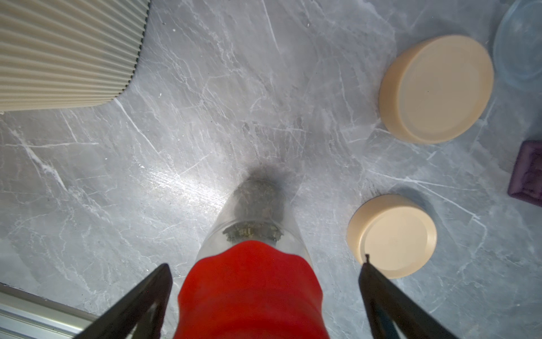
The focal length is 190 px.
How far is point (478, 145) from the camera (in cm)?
18.9
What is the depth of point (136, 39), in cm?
15.9
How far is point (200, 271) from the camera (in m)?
0.083
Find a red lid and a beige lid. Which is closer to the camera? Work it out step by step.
Red lid: at (251, 293), depth ≈ 6.7 cm
Beige lid: at (437, 81), depth ≈ 15.7 cm
Comparison: 6.7 < 15.7
Closer to the camera: red lid
